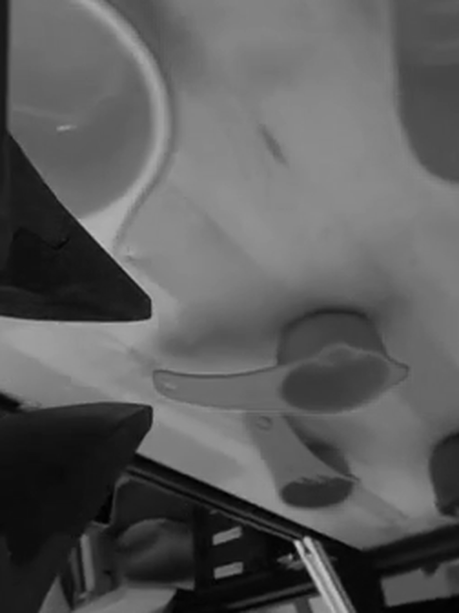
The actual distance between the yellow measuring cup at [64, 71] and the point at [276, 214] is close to 117 mm.
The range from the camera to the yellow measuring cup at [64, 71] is 202 mm.
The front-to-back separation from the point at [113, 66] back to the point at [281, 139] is 47 mm.
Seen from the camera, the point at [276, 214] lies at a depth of 280 mm.
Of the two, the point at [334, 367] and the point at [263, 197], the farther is the point at [334, 367].
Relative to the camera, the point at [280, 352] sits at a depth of 333 mm.
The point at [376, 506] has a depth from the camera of 605 mm.
